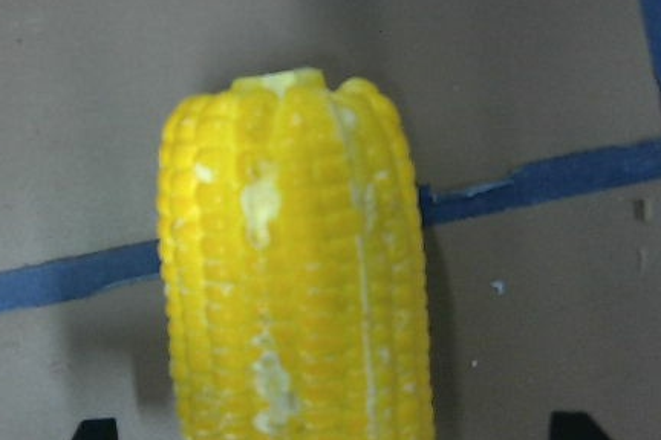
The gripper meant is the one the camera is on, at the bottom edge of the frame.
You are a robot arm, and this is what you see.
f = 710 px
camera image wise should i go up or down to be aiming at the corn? up
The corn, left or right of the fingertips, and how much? 0.9cm left
